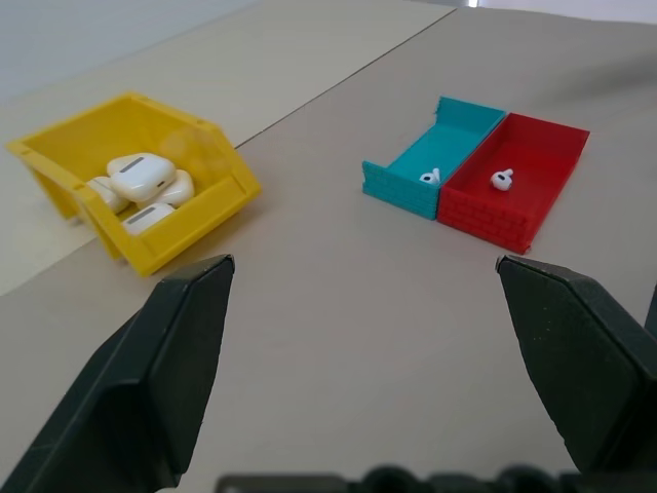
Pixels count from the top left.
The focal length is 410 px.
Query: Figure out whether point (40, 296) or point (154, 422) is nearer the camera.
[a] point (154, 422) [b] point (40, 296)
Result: a
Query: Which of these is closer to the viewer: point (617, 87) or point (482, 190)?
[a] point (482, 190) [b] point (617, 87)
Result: a
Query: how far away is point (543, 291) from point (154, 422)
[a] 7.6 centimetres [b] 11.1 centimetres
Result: a
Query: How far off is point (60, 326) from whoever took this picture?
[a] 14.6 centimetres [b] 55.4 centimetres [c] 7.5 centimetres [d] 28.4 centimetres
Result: d
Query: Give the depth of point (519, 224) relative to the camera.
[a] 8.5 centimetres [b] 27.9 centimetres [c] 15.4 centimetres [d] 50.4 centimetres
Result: b
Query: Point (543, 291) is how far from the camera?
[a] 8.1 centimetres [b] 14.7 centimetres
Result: a
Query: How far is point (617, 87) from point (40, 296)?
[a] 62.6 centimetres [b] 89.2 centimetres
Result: a
